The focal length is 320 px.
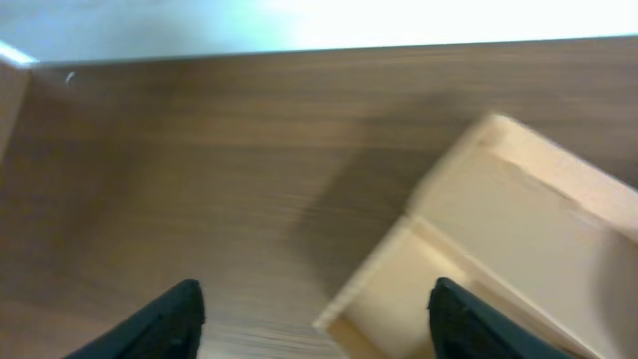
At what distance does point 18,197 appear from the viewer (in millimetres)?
567

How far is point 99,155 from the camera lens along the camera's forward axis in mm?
543

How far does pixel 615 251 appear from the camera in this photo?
1.084 ft

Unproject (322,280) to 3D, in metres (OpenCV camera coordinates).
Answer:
(0.002, 0.124, 0.399)

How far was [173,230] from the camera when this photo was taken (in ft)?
1.543

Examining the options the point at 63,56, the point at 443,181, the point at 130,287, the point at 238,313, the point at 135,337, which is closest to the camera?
the point at 135,337

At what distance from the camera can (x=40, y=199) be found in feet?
1.813

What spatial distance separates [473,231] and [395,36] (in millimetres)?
272

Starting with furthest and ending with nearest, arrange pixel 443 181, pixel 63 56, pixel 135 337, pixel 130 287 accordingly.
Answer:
pixel 63 56, pixel 130 287, pixel 443 181, pixel 135 337

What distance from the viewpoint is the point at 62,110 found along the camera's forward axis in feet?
1.949

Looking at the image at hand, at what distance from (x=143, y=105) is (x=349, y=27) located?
36.6 cm

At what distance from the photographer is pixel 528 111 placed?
0.384m

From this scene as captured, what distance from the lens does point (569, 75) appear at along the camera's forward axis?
1.253 ft

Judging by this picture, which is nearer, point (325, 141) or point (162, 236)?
point (325, 141)

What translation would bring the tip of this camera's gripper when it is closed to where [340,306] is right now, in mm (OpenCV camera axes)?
(25, 117, 290)

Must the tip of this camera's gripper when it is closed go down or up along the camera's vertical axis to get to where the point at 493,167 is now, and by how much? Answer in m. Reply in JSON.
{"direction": "up", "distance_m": 0.049}

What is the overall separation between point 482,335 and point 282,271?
367 mm

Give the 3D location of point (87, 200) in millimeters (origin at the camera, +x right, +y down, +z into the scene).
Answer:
(-383, 34, 526)

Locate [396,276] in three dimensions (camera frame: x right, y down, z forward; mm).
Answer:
(89, 113, 378)

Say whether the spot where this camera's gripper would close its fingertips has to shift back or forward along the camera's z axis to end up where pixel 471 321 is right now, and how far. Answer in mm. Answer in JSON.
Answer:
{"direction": "back", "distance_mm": 24}

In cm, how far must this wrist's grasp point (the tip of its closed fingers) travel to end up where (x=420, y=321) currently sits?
31.4

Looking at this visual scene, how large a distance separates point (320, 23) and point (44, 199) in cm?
54.6

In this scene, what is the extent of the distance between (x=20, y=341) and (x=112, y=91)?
0.423m

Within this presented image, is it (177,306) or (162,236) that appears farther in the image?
(162,236)

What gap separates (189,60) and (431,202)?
0.448m

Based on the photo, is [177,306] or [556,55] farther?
[556,55]

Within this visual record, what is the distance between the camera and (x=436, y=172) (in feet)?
1.296
